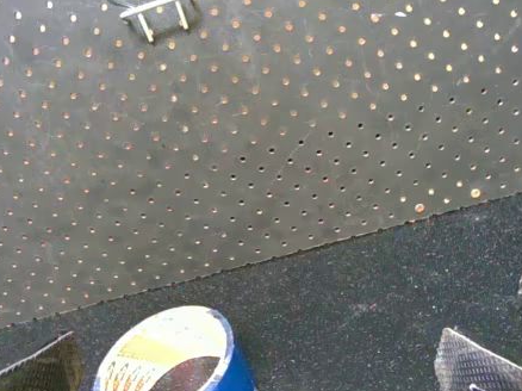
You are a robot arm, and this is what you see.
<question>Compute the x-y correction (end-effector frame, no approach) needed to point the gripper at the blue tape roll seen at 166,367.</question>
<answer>7 centimeters left; 17 centimeters down.</answer>
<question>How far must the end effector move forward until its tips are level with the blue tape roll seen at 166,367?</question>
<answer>Roughly 13 centimeters.</answer>
